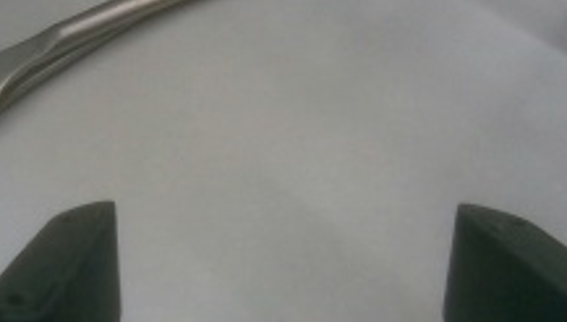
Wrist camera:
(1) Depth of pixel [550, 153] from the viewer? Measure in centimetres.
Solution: 19 cm
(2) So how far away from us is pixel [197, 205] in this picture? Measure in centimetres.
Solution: 19 cm
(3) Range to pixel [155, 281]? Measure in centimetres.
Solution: 18 cm
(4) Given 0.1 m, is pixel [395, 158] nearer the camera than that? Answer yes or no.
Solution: no
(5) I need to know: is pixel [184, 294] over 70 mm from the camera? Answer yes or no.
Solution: yes
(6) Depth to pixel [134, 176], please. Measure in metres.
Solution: 0.20 m
